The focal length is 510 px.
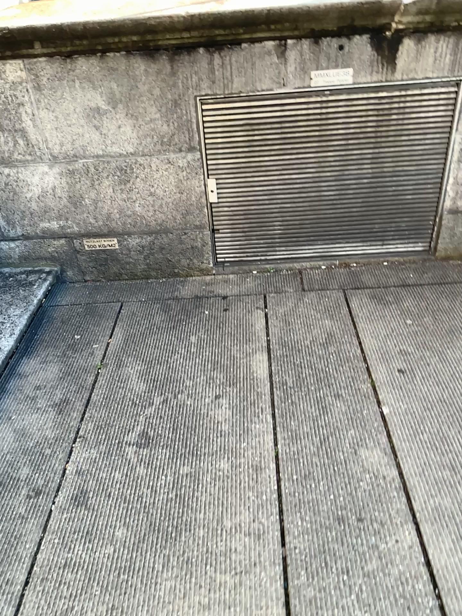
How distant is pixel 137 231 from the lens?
8.79ft

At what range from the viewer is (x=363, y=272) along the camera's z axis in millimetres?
2699

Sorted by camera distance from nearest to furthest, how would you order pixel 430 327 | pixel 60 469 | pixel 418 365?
pixel 60 469, pixel 418 365, pixel 430 327

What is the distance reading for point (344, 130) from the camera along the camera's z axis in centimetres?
234

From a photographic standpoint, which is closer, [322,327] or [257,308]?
[322,327]

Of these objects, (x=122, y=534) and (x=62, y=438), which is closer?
(x=122, y=534)

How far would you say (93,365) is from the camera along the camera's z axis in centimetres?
226

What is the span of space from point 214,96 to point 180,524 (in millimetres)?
1752

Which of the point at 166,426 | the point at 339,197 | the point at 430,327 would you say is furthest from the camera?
the point at 339,197

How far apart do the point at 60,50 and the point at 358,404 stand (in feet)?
6.23

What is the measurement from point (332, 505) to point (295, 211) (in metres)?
1.48

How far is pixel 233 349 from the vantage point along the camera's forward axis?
2.30m

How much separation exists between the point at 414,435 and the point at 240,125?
1.52m

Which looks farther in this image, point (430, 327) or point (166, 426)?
point (430, 327)

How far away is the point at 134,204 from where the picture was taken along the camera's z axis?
259cm

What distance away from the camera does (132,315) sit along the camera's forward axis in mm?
2574

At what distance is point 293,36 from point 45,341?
1754 mm

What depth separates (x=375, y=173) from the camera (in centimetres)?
245

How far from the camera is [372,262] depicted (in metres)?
2.73

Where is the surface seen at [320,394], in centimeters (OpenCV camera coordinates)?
(36, 37, 201)

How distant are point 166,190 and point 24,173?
704mm

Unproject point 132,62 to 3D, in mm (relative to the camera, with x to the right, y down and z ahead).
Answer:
(-422, -1032, 2199)

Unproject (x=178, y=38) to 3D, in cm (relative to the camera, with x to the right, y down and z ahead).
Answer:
(-21, -108, 209)
